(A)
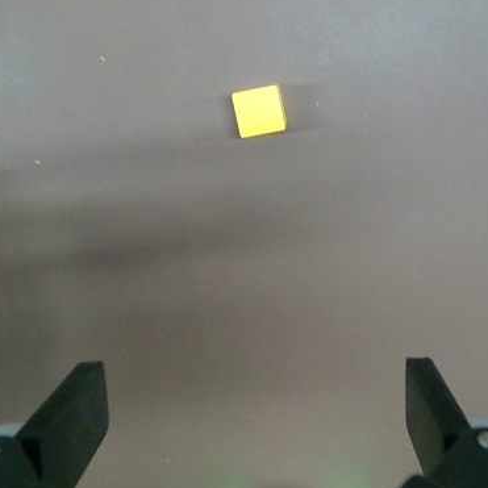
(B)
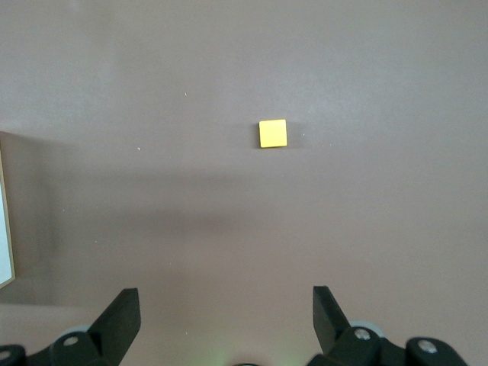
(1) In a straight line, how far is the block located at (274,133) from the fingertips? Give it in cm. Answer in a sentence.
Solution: Distance is 43.5 cm.
